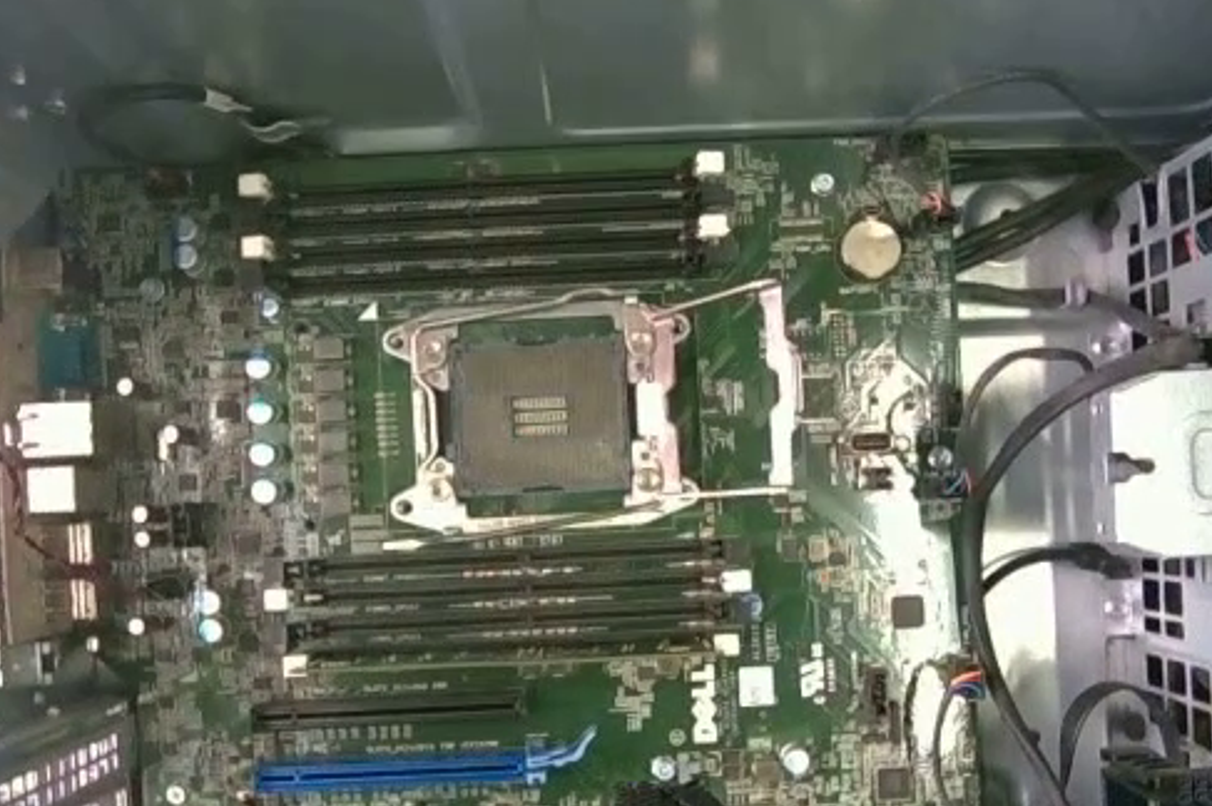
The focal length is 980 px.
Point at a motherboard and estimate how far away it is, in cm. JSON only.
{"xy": [531, 483], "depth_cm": 32.8}
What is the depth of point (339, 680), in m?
0.327
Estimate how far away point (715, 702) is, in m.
0.332
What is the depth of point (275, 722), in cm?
32.2
